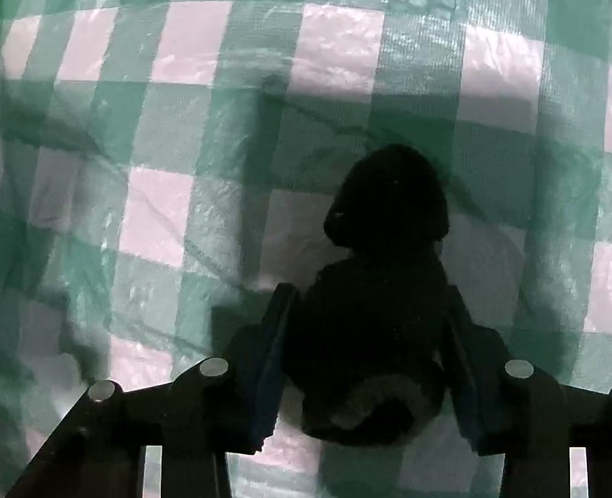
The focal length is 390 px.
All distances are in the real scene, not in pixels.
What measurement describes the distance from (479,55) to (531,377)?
104mm

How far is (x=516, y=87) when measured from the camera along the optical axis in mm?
110

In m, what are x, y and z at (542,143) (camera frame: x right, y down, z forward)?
(0.081, -0.035, 0.111)

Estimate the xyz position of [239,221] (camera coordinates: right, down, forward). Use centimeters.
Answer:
(-2.3, -0.9, 13.3)

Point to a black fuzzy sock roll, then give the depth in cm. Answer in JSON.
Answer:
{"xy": [382, 269], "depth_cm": 10.0}

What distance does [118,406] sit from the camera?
0.075 meters

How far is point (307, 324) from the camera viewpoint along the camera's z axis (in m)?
0.103

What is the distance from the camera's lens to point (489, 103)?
114 mm

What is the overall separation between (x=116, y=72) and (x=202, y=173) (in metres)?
0.064

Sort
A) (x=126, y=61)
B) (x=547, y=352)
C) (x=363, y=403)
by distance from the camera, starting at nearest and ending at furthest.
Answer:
1. (x=363, y=403)
2. (x=547, y=352)
3. (x=126, y=61)

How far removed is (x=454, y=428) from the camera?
0.397ft

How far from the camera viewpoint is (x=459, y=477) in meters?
0.120

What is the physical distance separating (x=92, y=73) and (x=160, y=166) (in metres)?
0.061

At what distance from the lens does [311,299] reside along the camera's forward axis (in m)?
0.105

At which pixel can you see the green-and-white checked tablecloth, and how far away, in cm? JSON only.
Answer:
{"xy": [181, 44], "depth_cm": 13.2}

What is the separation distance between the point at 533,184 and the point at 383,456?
4.36 inches

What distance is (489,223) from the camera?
4.63 inches

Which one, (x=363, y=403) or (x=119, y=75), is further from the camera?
(x=119, y=75)

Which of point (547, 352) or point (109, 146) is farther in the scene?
point (109, 146)
